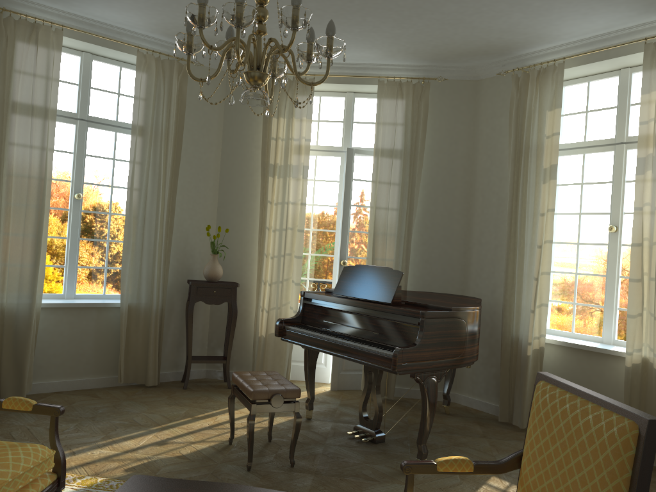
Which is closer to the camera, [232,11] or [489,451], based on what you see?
[232,11]

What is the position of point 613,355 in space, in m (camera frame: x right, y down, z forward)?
(2.44, 0.93, 4.86)

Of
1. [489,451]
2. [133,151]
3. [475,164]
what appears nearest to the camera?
[489,451]

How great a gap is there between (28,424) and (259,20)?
3.78m

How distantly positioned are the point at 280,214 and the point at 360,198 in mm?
923

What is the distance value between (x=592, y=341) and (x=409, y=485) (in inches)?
146

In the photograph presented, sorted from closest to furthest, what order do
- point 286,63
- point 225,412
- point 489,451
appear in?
point 286,63, point 489,451, point 225,412

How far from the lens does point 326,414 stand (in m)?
5.33

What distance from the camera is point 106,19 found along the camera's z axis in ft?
17.9

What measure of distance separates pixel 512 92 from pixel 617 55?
3.16 feet

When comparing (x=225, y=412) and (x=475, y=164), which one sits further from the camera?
(x=475, y=164)

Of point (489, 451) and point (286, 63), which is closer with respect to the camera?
point (286, 63)

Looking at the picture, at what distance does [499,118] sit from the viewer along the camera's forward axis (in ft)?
19.4

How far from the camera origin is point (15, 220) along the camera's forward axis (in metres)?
5.08

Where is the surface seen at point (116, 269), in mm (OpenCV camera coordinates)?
(-2276, 251, 6108)

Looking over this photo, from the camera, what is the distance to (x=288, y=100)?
6.22m

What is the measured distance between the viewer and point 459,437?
493 centimetres

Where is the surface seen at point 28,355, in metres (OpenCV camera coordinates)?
(-2.67, 0.97, 5.06)

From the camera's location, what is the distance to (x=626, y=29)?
4.83 m

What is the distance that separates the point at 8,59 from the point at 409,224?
4.05m

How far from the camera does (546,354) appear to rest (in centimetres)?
534

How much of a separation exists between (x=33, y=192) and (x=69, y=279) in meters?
1.06

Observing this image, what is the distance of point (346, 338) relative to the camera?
4443 mm
